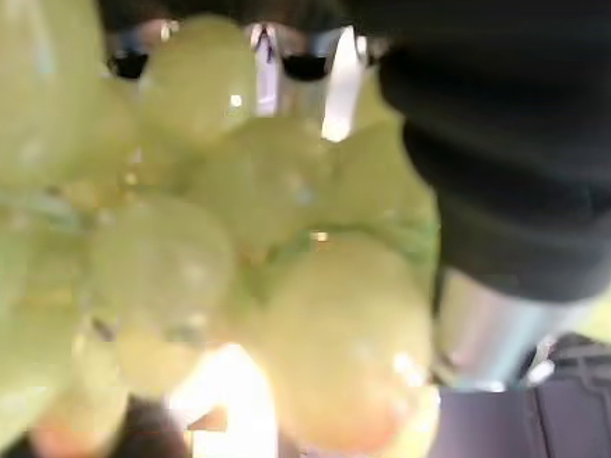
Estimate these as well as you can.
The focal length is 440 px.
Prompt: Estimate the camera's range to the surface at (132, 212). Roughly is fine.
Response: I'd estimate 0.08 metres.

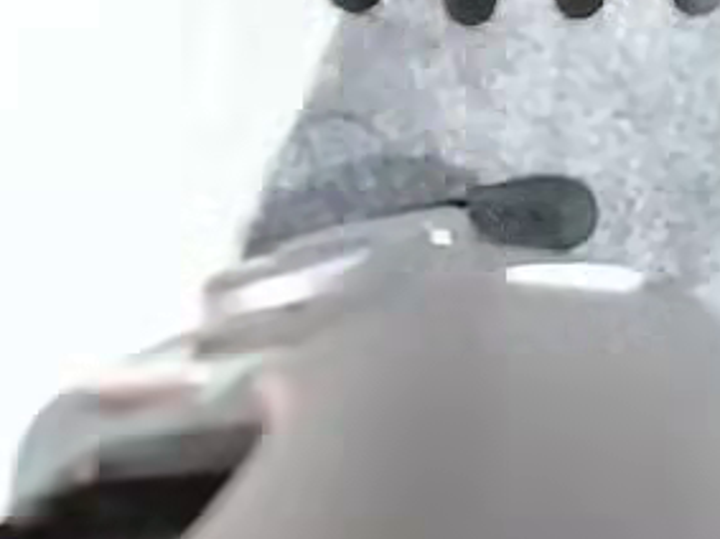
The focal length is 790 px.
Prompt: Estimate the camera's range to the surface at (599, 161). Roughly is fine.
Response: I'd estimate 0.63 metres.

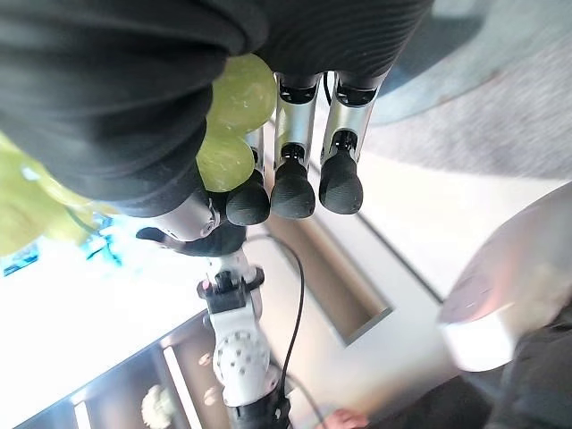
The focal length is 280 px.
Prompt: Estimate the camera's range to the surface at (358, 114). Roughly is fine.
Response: I'd estimate 0.12 metres.

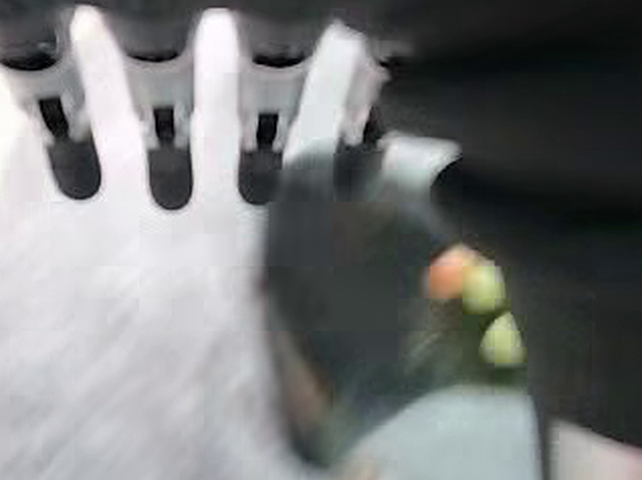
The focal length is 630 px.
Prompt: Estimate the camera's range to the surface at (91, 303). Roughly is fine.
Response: I'd estimate 0.76 metres.

